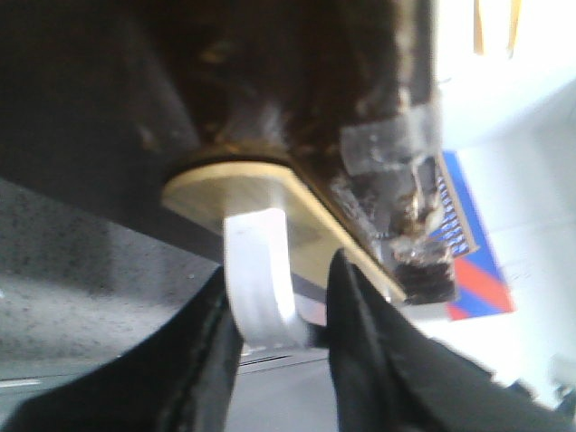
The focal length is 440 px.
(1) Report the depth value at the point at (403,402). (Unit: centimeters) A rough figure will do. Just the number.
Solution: 7
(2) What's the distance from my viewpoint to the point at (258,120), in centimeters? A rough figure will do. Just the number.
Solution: 7
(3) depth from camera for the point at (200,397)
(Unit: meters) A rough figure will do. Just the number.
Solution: 0.07
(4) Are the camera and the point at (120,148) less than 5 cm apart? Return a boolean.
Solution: False
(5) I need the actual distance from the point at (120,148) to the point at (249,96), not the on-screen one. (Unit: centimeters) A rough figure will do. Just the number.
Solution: 3
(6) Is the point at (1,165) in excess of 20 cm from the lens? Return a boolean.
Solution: False
